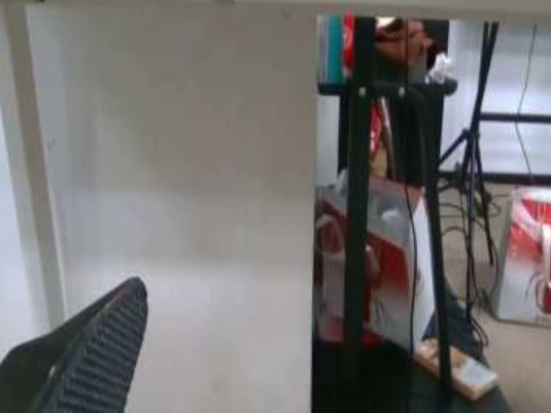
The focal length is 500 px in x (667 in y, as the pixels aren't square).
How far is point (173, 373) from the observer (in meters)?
0.945

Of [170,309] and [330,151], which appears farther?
[330,151]

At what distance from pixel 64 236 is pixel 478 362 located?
935 millimetres

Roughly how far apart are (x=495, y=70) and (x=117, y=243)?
2.538 metres

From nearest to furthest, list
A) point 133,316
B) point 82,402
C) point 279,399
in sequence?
1. point 82,402
2. point 133,316
3. point 279,399

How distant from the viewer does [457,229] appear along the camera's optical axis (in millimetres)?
2113

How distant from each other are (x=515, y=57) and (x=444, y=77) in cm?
212.2

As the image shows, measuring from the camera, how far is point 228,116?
836 millimetres

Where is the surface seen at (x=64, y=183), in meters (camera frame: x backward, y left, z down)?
(-0.881, 0.352, -0.028)

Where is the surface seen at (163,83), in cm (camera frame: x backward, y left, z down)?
(-83.2, 17.5, -14.7)

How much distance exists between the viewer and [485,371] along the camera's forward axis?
1100mm

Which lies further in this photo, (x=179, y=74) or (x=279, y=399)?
(x=279, y=399)

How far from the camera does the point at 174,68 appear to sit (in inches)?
32.46

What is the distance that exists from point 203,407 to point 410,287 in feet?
1.527

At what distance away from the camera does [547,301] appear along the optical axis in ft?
4.765

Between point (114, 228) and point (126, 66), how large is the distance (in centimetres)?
20.9

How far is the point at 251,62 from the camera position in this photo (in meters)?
0.815

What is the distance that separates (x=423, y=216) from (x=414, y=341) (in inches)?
8.76

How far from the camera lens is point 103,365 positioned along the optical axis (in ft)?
0.320

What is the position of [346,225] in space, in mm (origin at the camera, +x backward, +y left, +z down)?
(-1004, -150, 30)

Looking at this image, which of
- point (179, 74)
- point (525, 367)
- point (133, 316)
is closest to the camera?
point (133, 316)

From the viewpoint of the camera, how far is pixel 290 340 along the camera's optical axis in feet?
3.002

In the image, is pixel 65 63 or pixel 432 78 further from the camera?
pixel 432 78
